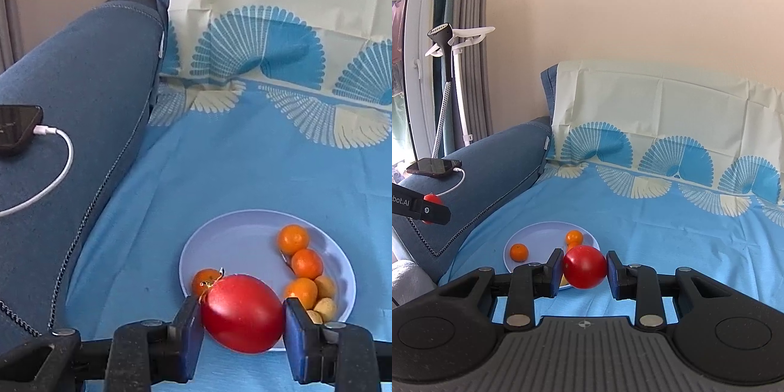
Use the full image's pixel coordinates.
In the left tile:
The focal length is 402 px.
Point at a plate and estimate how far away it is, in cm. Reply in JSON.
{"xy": [234, 238], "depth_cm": 48.0}
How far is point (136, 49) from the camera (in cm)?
60.1
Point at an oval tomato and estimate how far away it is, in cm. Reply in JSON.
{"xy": [243, 320], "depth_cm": 13.4}
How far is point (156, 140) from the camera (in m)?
0.64
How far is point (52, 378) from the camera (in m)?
0.07
